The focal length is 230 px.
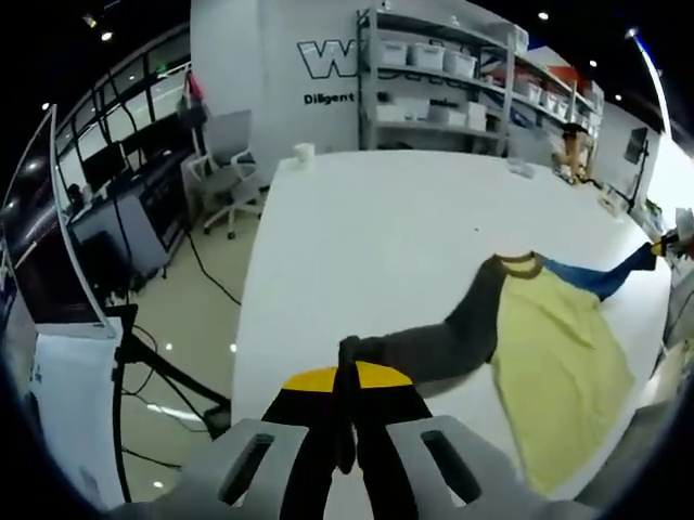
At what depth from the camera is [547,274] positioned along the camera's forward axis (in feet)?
1.134

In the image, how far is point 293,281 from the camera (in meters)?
0.368

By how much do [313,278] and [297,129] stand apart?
2.318 metres

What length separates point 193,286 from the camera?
135.8 centimetres

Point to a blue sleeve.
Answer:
(594, 277)

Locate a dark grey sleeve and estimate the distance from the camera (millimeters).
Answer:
(439, 341), 260 millimeters

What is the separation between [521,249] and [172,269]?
2.139 meters

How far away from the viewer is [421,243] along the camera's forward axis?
0.432 metres

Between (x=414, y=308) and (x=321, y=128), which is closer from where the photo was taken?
(x=414, y=308)

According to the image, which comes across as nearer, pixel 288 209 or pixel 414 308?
pixel 414 308

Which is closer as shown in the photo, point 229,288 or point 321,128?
point 229,288

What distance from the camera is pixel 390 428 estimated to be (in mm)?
55

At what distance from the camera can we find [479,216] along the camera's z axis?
50.9 centimetres

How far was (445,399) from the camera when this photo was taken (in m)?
0.222

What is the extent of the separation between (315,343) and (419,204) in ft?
1.368

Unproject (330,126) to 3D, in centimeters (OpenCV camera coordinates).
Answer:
(-23.0, -143.1, 218.6)

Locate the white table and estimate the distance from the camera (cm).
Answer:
(369,238), 44.5 cm

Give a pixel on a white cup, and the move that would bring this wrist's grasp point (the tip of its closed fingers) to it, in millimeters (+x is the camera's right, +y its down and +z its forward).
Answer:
(304,154), offset (-155, -397, 574)

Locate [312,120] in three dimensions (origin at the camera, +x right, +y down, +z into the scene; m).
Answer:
(-0.411, -1.467, 2.110)

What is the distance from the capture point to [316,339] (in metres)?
0.291

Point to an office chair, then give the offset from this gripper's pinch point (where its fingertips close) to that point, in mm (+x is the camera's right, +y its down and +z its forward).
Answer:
(222, 161), offset (-1158, -925, 1588)

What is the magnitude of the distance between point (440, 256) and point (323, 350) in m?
0.266
